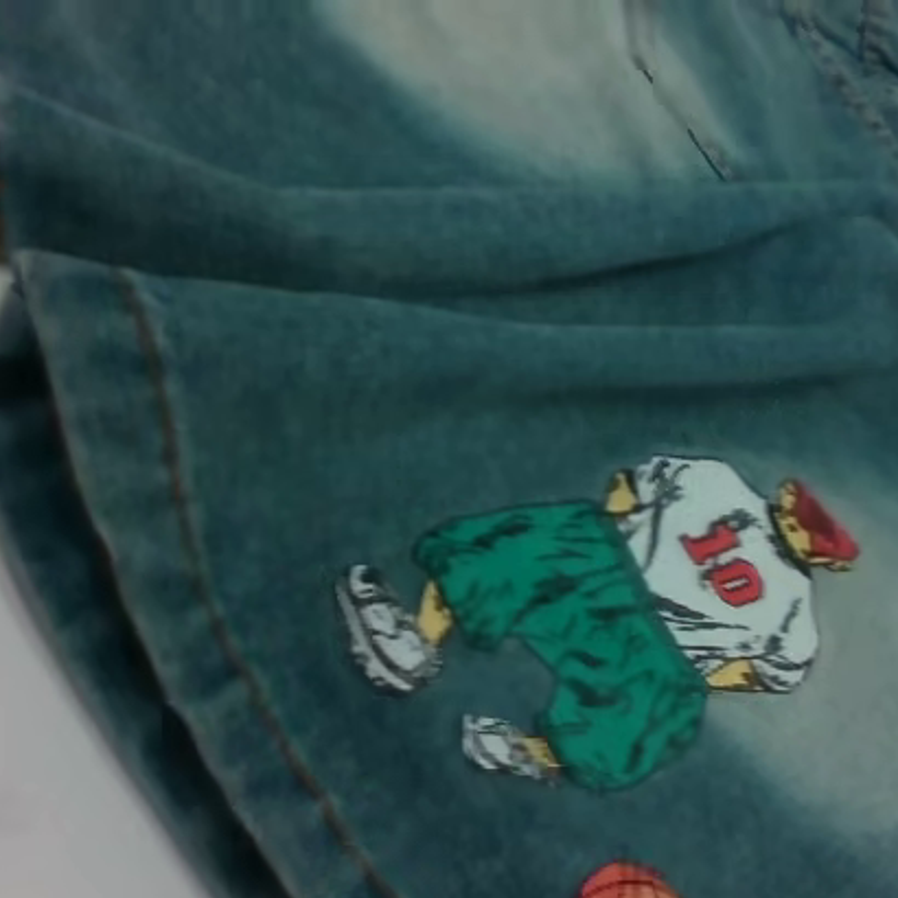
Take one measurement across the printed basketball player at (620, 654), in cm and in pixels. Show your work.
Actual size ~ 5.8 cm
Endpoints: (574, 505), (656, 769)
Apparent size = sqrt((656 - 574)**2 + (769 - 505)**2) = 276 px
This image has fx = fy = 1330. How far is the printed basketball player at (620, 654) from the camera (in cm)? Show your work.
Distance = focal length * actual size / apparent size = 1330 * 5.8 / 276 = 27.9 cm
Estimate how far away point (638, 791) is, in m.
0.244
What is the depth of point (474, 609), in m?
0.242
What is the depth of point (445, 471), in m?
0.258
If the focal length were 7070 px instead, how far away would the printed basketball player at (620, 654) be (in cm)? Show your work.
Distance = focal length * actual size / apparent size = 7070 * 5.8 / 276 = 148.6 cm
